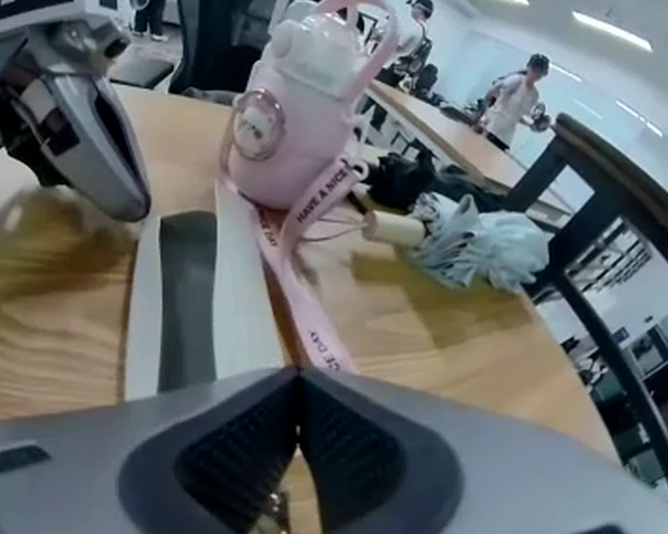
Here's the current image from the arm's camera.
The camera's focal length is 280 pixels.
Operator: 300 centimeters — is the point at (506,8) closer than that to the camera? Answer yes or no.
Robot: no
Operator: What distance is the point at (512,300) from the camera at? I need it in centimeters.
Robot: 37.3 centimeters
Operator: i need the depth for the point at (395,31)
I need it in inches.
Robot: 6.6 inches
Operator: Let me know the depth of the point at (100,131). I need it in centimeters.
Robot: 12.5 centimeters
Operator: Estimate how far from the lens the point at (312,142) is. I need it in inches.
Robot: 8.2 inches
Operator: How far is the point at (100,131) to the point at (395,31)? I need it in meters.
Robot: 0.217 meters
